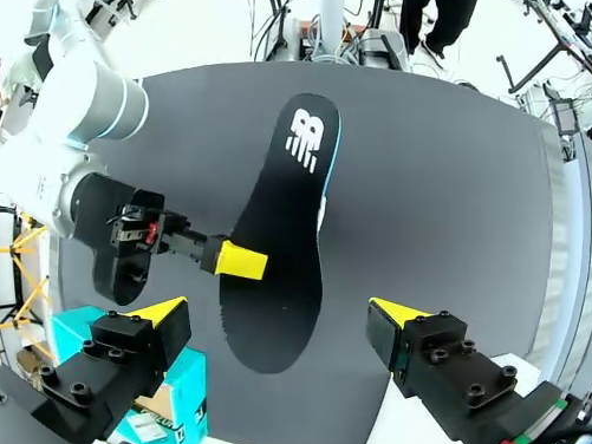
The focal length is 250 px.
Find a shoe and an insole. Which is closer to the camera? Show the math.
Shoe: pixel (436, 54), depth ≈ 122.2 cm
Insole: pixel (271, 314), depth ≈ 19.7 cm
Compare the depths: 19.7 < 122.2
Closer to the camera: insole
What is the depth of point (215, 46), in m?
1.493
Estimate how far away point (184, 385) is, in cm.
36.5
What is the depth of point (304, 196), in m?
0.203
